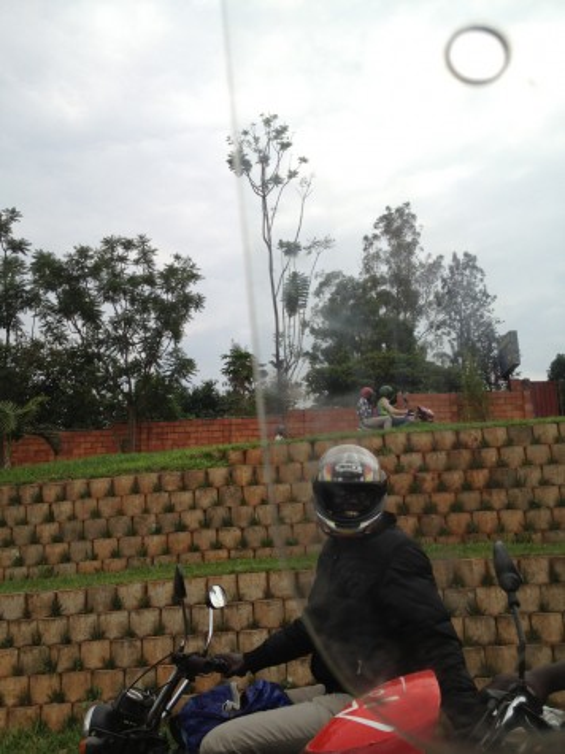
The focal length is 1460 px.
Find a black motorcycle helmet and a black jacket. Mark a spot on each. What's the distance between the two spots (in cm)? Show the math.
Black motorcycle helmet: pixel (349, 491), depth ≈ 447.2 cm
Black jacket: pixel (375, 621), depth ≈ 416.5 cm
Difference in the image plane ≈ 35.2 cm
Depth difference = 447.2 − 416.5 = 30.7 cm
Distance = √(difference in the image plane² + depth difference²) = √(35.2² + 30.7²) = 46.7 cm
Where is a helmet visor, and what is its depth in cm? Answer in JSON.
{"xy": [348, 499], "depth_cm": 460.6}
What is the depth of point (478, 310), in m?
3.759
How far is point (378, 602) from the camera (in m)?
4.288
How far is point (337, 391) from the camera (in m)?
4.134
